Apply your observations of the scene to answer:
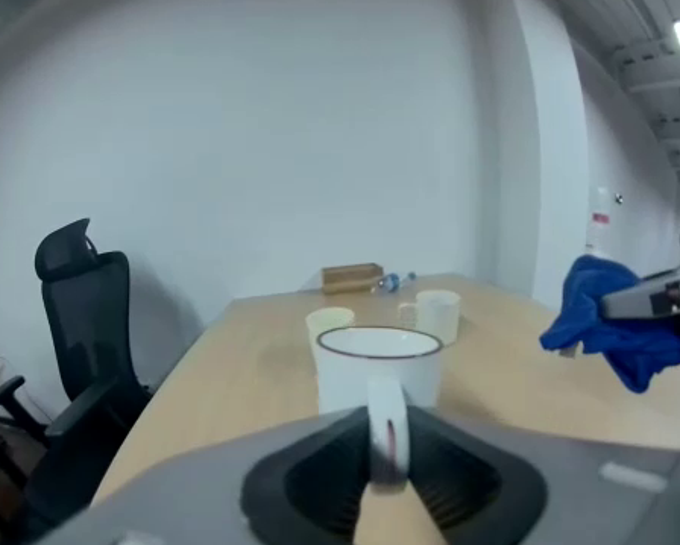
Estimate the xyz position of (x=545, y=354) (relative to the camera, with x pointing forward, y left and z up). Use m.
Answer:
(0.315, -0.390, -0.151)

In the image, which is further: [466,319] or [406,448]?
[466,319]

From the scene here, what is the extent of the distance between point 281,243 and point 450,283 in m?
0.679

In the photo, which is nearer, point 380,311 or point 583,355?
point 583,355

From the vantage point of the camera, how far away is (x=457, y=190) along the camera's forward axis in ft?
3.084

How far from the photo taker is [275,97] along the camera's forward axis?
0.774 m

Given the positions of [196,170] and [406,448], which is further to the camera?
[196,170]

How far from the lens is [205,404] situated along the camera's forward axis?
312 millimetres

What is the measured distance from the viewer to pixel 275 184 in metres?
0.841

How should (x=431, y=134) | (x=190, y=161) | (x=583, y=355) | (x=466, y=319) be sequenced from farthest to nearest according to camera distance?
(x=431, y=134)
(x=190, y=161)
(x=466, y=319)
(x=583, y=355)

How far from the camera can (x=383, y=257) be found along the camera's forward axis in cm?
95.0

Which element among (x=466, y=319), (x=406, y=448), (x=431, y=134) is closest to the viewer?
(x=406, y=448)

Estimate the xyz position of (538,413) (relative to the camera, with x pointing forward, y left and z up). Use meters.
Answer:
(0.202, -0.261, -0.186)

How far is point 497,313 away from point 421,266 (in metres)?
0.483

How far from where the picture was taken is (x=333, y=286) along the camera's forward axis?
830 mm

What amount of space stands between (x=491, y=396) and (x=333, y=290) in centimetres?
63.3

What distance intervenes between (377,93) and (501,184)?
2.407 feet

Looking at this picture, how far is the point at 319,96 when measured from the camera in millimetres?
796

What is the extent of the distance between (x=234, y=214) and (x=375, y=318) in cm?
64.7

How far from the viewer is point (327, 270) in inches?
34.57

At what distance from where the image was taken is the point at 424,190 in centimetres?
92.1

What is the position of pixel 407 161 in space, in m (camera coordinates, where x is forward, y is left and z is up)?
(0.890, -0.270, 0.470)

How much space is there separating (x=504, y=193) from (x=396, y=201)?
58.6 cm
